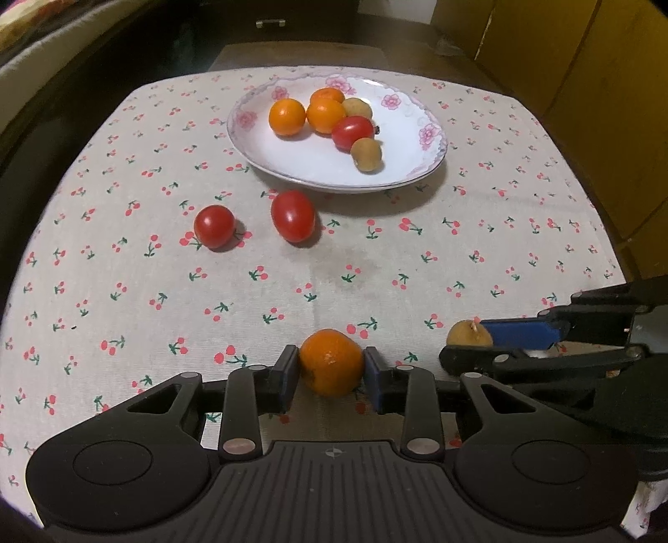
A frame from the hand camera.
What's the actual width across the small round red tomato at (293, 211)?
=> Roughly 2.8 cm.
